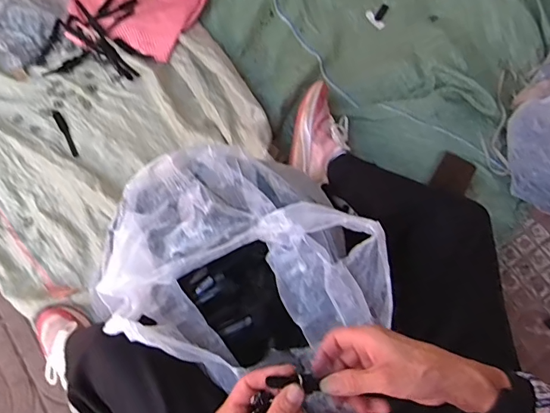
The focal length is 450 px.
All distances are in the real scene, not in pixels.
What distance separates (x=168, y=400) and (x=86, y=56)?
92.6 cm

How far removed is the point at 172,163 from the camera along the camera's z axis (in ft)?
1.908

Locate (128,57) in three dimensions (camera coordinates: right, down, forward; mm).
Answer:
(-352, -358, 1092)

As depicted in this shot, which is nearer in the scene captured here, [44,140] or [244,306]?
[244,306]

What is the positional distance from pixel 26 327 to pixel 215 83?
2.145 ft

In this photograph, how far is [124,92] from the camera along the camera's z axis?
108.1cm

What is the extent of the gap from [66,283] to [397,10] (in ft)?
3.341

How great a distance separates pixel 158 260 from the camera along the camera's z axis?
566 mm

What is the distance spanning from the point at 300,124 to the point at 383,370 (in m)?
0.661

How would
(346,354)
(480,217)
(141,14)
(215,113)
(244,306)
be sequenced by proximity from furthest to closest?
(141,14)
(215,113)
(480,217)
(244,306)
(346,354)

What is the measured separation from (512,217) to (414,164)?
24.4 cm

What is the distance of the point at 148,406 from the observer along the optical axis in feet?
1.541

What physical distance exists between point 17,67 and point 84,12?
8.30 inches

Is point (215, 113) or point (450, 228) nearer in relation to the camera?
point (450, 228)

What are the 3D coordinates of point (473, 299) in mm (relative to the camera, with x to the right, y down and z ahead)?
(291, 136, 647)

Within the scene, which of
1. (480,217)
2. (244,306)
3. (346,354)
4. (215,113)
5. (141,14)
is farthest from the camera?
(141,14)

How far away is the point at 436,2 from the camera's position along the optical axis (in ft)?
3.731

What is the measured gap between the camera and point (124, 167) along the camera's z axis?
3.319ft

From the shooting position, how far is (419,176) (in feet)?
3.360

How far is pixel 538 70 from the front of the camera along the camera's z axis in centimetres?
106.0

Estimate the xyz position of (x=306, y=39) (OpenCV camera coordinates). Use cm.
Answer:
(7.8, -41.2, 111.0)

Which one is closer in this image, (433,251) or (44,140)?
(433,251)

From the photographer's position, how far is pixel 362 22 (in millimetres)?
1141
